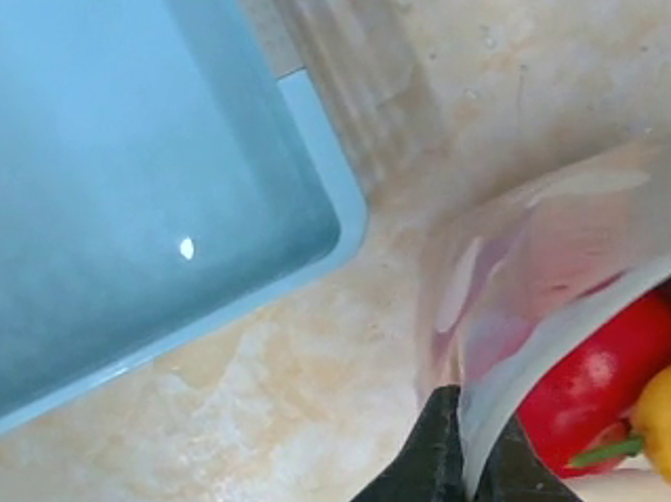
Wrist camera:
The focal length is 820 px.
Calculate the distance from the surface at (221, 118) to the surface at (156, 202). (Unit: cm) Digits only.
5
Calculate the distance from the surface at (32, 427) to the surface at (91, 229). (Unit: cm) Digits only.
9
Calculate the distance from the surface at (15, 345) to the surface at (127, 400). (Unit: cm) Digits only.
5
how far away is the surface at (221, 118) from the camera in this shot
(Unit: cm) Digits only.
37
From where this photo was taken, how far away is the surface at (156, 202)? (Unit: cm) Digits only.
37
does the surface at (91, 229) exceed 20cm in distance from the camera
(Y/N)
Y.
